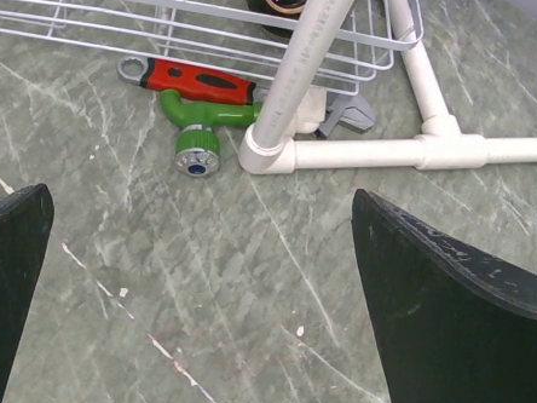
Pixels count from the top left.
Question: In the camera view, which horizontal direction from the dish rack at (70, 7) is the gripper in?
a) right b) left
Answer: a

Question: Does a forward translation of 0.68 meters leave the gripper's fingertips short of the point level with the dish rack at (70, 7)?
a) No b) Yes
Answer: a

